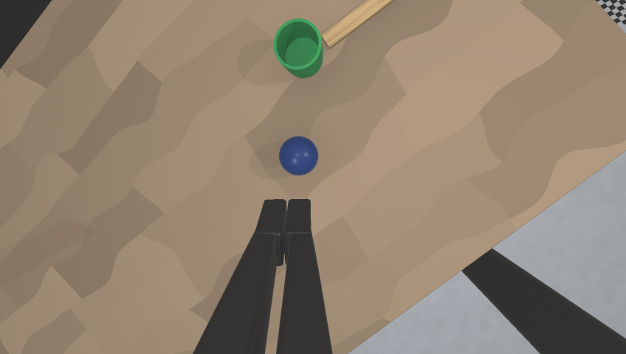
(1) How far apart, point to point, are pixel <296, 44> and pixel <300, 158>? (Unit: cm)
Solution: 12.7 centimeters
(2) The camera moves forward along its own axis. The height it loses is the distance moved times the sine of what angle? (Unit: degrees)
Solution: 81 deg
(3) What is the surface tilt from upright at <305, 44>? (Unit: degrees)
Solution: 90 deg
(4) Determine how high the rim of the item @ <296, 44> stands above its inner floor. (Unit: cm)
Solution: 3.2 centimeters
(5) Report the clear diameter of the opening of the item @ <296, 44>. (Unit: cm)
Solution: 4.2 centimeters
